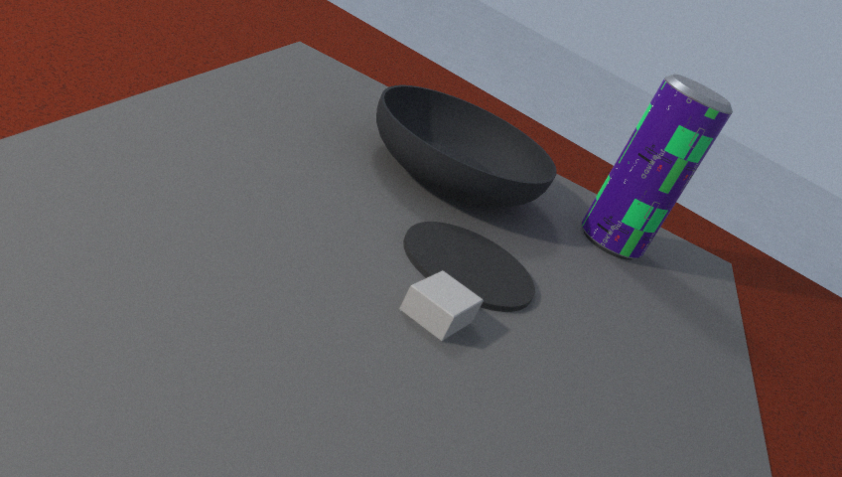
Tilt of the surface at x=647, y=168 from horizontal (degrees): 90
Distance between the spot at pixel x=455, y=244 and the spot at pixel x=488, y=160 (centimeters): 15.6
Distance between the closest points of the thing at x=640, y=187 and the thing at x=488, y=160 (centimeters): 4.1
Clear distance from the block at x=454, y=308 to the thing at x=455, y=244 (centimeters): 1.1
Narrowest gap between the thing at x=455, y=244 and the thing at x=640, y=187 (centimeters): 10.9
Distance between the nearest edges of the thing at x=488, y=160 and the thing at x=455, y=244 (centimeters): 2.4
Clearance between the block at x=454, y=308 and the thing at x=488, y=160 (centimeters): 10.6
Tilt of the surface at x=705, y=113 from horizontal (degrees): 90
